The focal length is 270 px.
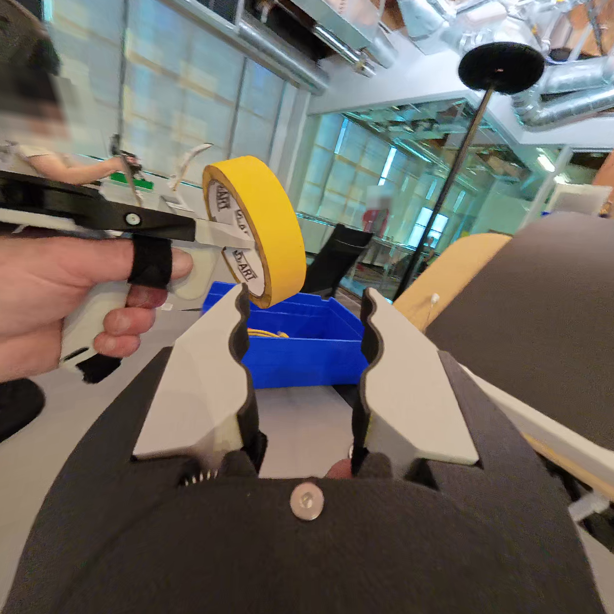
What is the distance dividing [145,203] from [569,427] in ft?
6.28

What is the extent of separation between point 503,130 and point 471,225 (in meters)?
1.93

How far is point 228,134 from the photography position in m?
4.51

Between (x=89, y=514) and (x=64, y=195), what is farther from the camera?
(x=64, y=195)

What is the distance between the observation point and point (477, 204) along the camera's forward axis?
4681 mm

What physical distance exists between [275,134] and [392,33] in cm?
216.4

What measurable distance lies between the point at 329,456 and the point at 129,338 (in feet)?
0.91

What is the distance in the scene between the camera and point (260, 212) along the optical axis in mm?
147

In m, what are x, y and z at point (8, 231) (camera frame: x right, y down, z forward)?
(-0.162, -0.041, 0.148)

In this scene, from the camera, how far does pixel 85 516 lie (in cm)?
4.9

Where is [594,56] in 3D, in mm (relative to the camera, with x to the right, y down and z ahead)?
(2721, -2364, 2662)

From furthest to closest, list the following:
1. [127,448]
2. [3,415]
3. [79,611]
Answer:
1. [3,415]
2. [127,448]
3. [79,611]

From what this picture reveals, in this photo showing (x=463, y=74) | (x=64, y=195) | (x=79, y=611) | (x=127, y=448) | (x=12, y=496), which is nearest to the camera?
(x=79, y=611)

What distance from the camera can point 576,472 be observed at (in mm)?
211

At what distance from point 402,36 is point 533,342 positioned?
4414 millimetres

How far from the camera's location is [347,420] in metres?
0.42

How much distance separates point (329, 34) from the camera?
308.8cm

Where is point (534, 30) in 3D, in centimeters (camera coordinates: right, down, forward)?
(197.4, -239.5, 244.8)

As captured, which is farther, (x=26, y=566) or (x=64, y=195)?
(x=64, y=195)

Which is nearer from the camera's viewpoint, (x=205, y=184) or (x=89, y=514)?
(x=89, y=514)

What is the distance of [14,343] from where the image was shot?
145mm

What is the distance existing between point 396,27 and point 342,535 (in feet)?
15.90

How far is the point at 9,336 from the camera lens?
0.468 ft
